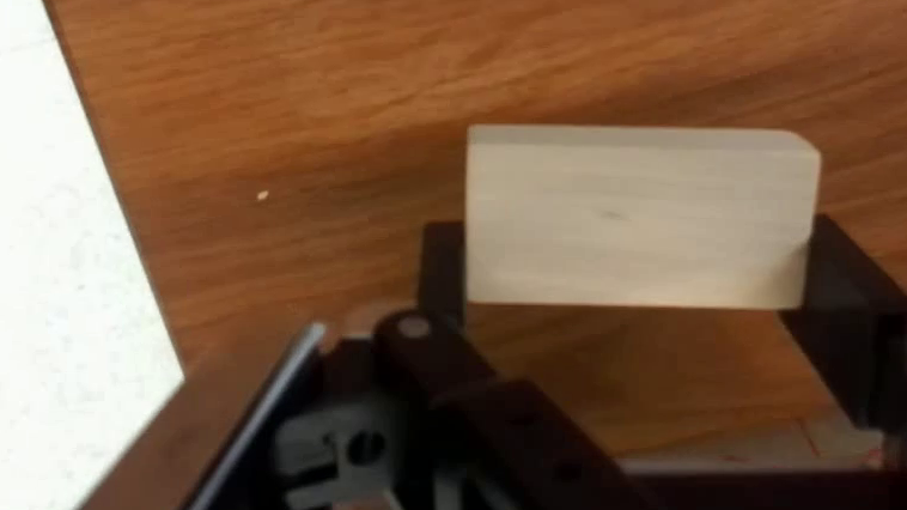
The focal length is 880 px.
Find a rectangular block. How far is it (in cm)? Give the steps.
Location: (621, 214)
Edges: (467, 212), (811, 221)
Apparent span = sqrt((811 - 467)^2 + (221 - 212)^2) = 344 px
True span: about 6.0 cm
Depth = focal length * true span / apparent span = 880 * 6.0 / 344 = 15.3 cm
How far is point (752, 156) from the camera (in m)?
0.15
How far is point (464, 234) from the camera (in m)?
0.15
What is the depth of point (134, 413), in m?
1.08
